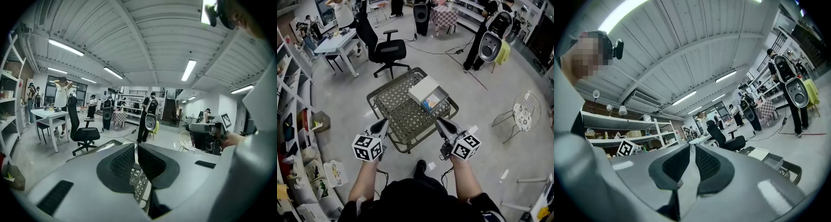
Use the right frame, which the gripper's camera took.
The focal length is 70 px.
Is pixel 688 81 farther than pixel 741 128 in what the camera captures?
No

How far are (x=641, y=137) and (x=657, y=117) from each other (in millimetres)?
2157

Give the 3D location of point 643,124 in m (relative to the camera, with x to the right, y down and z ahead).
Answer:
(-1.386, 0.369, 1.587)

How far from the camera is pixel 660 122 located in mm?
2265

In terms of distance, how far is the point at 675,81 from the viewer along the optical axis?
2168mm

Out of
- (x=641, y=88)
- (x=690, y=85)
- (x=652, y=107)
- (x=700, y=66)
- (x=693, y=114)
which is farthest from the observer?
(x=693, y=114)

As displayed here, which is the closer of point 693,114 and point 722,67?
point 722,67

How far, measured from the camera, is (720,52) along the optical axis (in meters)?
1.643

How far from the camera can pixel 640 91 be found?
70.15 inches

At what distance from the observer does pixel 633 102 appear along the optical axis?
5.249 feet

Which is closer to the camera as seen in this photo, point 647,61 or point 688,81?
point 647,61

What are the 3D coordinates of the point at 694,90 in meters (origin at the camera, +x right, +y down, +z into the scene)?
(0.098, -0.832, 2.638)

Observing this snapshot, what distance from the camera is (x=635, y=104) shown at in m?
1.728

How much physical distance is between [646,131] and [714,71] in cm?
356.8

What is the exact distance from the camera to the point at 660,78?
1.752m

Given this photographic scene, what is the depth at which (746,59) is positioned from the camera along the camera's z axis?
87.17 inches

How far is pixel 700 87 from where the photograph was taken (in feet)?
9.635

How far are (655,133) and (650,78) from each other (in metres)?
2.121

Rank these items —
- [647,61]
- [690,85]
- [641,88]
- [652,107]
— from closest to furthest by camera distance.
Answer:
[647,61] → [641,88] → [652,107] → [690,85]

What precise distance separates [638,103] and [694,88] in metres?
2.332

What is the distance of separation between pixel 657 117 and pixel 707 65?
3.357 metres

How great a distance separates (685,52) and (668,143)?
9.304 feet

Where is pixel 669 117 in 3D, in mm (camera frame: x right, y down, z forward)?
(-1406, 375, 3889)
